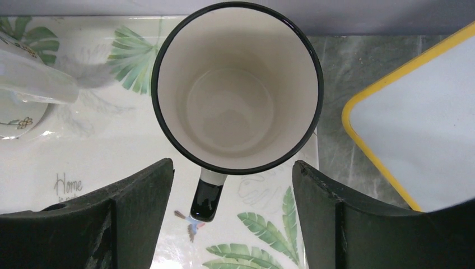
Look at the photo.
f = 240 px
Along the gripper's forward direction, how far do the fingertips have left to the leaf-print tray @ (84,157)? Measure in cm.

3.5

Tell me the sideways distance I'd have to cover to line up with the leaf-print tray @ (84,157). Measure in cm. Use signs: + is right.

-12.9

